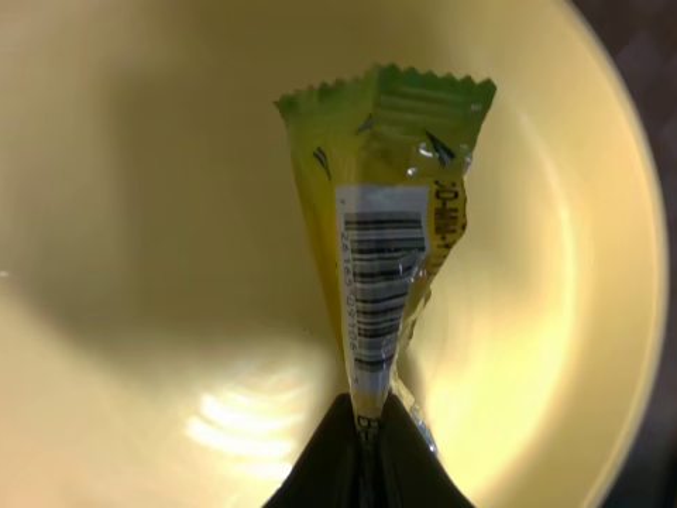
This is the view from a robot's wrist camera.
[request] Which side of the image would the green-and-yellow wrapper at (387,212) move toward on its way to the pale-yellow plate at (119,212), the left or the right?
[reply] left
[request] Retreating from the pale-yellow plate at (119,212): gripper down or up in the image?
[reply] down
